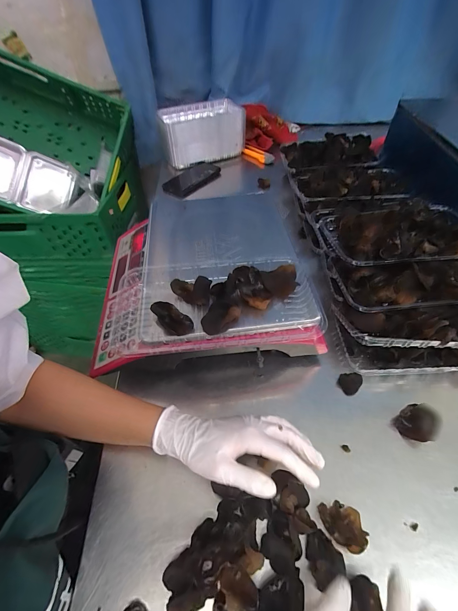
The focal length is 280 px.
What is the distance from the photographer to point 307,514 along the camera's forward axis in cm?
29.5

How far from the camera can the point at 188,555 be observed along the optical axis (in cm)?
27.4

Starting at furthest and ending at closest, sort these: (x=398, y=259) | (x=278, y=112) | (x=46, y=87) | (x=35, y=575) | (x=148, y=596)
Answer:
(x=278, y=112)
(x=46, y=87)
(x=398, y=259)
(x=148, y=596)
(x=35, y=575)

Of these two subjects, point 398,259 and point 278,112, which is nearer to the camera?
point 398,259

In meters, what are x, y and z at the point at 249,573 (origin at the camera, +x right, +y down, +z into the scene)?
(0.019, 0.250, 0.264)

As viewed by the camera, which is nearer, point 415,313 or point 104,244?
point 415,313

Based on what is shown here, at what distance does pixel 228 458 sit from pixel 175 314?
0.17 m

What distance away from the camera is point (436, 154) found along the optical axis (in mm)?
533

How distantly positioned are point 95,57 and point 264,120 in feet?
2.06

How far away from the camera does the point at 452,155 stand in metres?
0.50

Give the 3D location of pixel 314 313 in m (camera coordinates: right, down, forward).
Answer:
(0.104, 0.009, 0.344)

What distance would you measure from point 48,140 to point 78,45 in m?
0.34

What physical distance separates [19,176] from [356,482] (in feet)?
3.87

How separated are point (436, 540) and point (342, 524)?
10.5 cm

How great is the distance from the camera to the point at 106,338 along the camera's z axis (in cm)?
40.8

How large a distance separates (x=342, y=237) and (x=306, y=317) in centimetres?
19.7

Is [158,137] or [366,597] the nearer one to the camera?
[366,597]

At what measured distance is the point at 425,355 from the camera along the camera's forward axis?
394mm

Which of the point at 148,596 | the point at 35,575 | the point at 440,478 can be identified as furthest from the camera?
the point at 440,478

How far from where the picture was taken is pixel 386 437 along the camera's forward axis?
35.7cm

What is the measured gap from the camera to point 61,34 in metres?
1.00

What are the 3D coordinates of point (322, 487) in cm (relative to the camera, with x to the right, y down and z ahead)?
(10.4, 20.2, 31.6)

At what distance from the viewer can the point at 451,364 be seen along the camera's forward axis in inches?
15.37
